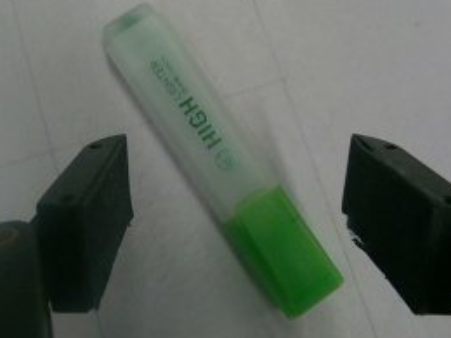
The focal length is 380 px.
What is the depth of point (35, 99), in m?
0.14
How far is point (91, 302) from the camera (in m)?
0.07
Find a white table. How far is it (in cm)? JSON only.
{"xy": [399, 37], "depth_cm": 15.0}
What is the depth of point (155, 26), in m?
0.13
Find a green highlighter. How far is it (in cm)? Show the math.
Pixel: (219, 160)
Edge pixels: (122, 14), (315, 304)
Apparent size = sqrt((315 - 122)^2 + (304 - 14)^2) = 348 px
Physical size ≈ 12.0 cm
Distance from the camera = focal length * physical size / apparent size = 380 * 12.0 / 348 = 13.1 cm
